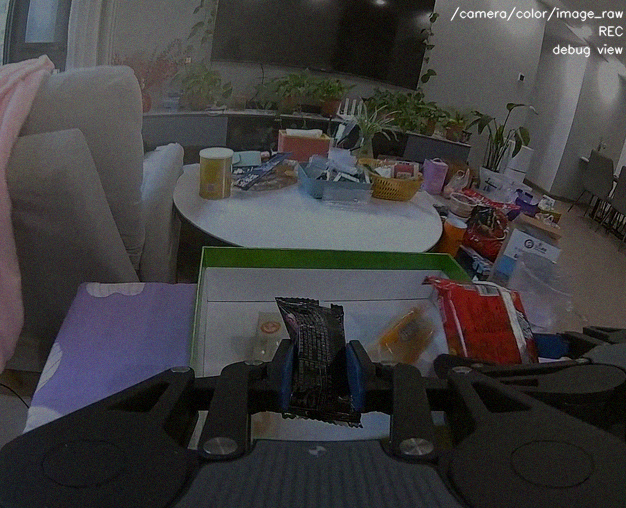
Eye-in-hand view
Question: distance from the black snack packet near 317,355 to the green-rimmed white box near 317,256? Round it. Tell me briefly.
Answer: I get 20cm.

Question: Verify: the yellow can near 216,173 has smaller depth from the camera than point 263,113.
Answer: Yes

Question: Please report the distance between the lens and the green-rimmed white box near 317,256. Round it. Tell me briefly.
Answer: Maybe 34cm.

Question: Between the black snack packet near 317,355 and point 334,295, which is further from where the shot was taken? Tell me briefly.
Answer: It's point 334,295.

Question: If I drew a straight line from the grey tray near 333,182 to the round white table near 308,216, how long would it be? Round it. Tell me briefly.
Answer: Around 13cm, point to point.

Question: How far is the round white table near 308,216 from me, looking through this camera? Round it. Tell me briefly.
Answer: 78cm from the camera.

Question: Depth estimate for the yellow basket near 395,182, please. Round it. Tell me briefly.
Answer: Looks like 92cm.

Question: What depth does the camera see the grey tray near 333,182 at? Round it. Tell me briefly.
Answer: The depth is 84cm.

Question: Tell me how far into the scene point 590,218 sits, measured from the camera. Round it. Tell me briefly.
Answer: About 331cm.

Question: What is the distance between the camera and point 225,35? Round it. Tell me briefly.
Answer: 187cm or so.

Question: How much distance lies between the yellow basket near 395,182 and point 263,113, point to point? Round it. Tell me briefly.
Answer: Roughly 150cm.

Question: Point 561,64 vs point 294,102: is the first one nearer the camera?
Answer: No

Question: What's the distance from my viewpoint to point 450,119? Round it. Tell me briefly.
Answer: Looks like 245cm.

